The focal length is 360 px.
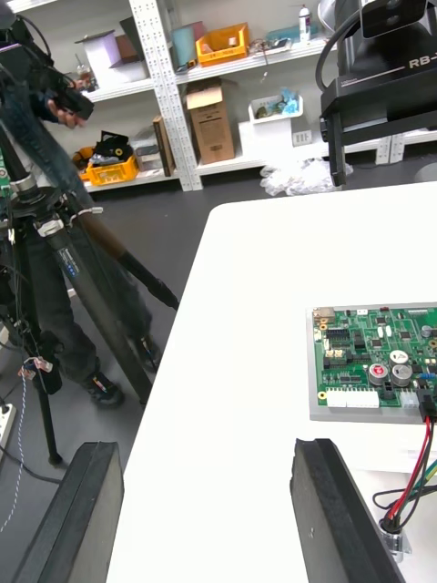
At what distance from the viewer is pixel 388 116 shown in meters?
0.313

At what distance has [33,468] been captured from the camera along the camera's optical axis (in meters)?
1.341

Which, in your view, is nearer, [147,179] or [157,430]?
[157,430]

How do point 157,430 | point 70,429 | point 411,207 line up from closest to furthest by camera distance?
point 157,430 → point 411,207 → point 70,429

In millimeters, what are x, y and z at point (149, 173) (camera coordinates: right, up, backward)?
(-485, 863, -2635)

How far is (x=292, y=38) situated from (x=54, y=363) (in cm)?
223.0

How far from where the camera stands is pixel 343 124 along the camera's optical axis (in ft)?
1.062

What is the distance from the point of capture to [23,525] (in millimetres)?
1191

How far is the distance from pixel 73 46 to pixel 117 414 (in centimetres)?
236.1

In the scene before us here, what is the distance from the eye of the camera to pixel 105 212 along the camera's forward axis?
2629 mm

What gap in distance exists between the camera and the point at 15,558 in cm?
112.0

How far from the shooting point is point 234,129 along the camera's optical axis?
2.513m

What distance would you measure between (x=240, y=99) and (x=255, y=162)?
42.4cm

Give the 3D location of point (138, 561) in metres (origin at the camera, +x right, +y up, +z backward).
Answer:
(-0.094, -0.334, -0.433)

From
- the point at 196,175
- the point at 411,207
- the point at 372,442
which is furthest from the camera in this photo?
the point at 196,175

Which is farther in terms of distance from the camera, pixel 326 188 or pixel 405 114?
pixel 326 188

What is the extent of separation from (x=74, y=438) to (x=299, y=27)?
2.469m

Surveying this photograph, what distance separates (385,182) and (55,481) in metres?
2.260

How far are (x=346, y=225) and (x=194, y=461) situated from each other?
640 mm

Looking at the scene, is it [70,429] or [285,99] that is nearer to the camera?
[70,429]

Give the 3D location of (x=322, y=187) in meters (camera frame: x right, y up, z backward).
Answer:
(0.626, 0.602, -2.081)

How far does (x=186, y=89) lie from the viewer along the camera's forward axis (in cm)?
232.3

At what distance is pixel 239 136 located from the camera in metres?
2.507
